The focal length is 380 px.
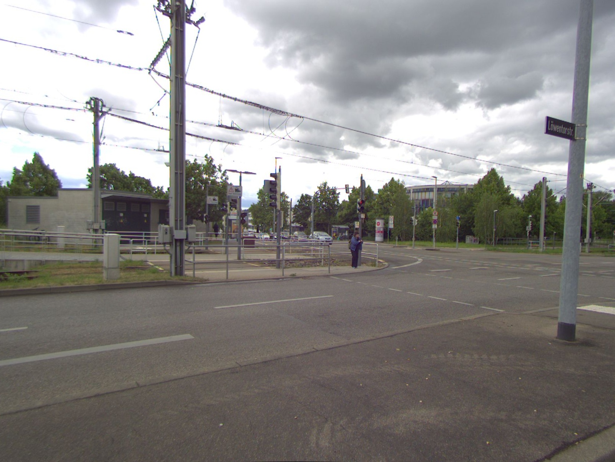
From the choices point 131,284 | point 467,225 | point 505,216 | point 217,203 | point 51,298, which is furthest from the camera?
point 467,225

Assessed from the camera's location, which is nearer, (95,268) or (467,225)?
(95,268)

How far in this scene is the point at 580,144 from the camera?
504 centimetres

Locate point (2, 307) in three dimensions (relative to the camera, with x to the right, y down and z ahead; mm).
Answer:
(-5549, 1328, 6710)

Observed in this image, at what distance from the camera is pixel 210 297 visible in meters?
8.19

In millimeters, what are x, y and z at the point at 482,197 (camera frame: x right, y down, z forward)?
(25779, -4717, 56668)

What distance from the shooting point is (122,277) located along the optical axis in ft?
31.3

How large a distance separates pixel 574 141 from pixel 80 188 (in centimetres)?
2916

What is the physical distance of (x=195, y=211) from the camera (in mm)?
32495

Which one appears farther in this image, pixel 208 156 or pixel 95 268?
pixel 208 156

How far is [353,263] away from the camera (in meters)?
16.1

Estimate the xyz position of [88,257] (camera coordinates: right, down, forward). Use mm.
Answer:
(-8705, 1014, 14804)

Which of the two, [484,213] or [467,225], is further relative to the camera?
[467,225]

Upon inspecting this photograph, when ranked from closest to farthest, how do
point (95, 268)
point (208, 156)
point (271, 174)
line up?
point (95, 268)
point (271, 174)
point (208, 156)

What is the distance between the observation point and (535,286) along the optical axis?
10.9 metres

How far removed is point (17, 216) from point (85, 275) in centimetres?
2383

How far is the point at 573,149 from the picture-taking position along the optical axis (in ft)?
16.4

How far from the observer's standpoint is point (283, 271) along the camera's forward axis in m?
12.7

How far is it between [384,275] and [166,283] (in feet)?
22.6

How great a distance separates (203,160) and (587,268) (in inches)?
1092

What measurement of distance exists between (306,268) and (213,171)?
2305 centimetres

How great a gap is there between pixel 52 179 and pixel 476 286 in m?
44.5

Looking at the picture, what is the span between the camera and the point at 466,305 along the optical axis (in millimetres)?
7838
